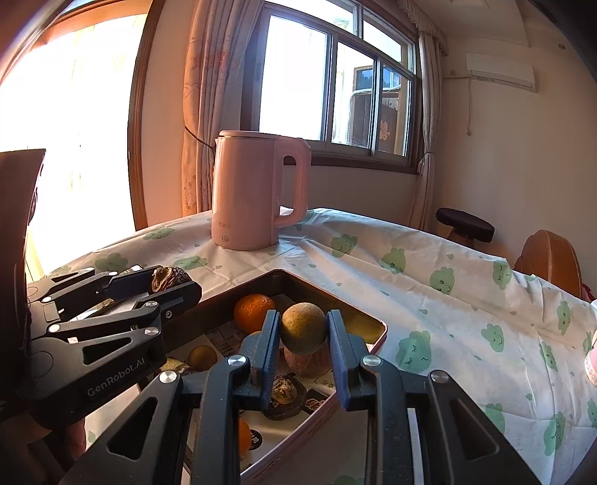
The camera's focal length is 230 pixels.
distance camera the point at column 244, row 69
(A) 551.3 cm
(B) 81.9 cm
(C) 154.6 cm
(D) 292.0 cm
Answer: (B)
Estimate the camera's range to the point at column 311, row 306.
(A) 5.7 cm
(B) 11.6 cm
Answer: (B)
What distance is the point at column 221, row 73 from the camera at?
(A) 108.9 cm
(B) 68.4 cm
Answer: (B)
How far is the point at column 119, row 219 from me, looking through this camera?
(A) 17.9 cm
(B) 172.8 cm
(C) 38.2 cm
(D) 81.2 cm
Answer: (D)
how far is the point at column 364, row 199 from the point at column 311, row 306 in real life
(A) 271.3 cm
(B) 429.6 cm
(C) 171.3 cm
Answer: (C)
The point at column 421, row 361: more than 30 cm from the lens or not?
(A) No
(B) Yes
Answer: (A)
Which would the camera see as farther away: the point at column 206, row 83 or the point at column 364, row 199?
(A) the point at column 206, row 83
(B) the point at column 364, row 199
Answer: (B)
